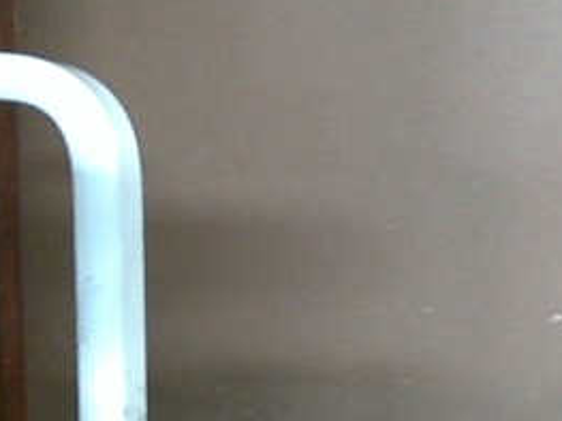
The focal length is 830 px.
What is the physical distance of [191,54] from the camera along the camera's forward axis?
11.14 inches

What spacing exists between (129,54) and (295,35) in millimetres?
57

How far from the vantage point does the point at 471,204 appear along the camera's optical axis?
26.9 centimetres

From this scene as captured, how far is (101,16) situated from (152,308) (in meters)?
0.100

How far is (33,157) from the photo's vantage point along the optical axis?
0.297 m

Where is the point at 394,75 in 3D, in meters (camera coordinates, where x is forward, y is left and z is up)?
(0.270, -0.038, 0.044)

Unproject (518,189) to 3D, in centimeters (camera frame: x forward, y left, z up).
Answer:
(26.5, -7.8, 0.7)

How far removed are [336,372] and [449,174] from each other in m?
0.077

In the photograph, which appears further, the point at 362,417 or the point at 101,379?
the point at 362,417

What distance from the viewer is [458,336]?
27.4 cm

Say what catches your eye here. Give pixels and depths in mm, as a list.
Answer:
- handle (107, 360): 138 mm

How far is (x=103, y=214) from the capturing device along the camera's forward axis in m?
0.135

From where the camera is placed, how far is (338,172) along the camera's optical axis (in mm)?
277

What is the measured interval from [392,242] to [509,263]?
40 mm

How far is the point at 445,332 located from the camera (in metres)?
0.274

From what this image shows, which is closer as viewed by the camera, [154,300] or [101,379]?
[101,379]

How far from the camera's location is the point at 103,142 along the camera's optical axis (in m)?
0.135
